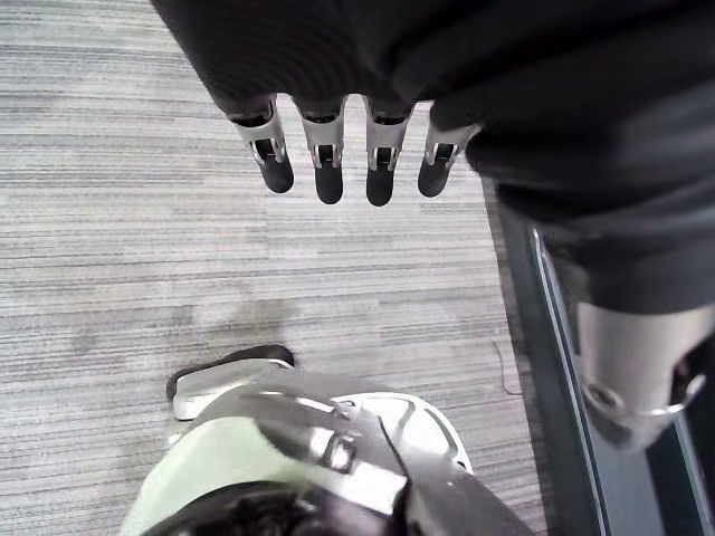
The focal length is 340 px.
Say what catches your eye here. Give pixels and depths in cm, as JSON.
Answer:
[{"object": "floor", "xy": [113, 223], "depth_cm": 55.5}]

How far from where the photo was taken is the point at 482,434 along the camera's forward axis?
1.980 ft

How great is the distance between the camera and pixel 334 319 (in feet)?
1.964

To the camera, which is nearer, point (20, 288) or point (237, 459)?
point (237, 459)

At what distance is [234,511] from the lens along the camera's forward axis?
130 mm

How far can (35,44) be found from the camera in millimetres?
589

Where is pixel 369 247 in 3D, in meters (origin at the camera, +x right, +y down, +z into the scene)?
(0.001, -0.058, 0.646)

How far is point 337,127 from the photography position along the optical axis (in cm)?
14.3

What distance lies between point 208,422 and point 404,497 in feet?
0.355

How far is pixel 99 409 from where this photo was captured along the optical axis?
19.49 inches

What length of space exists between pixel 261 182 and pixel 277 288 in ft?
0.662

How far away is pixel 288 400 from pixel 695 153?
189 millimetres

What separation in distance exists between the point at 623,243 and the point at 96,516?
0.674 meters

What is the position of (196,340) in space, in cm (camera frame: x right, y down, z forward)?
(-27.4, 9.9, 54.3)

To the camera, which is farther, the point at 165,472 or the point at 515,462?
the point at 515,462

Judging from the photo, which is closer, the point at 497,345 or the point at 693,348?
the point at 693,348

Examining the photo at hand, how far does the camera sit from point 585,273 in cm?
7.4

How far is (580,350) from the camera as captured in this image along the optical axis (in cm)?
9.1
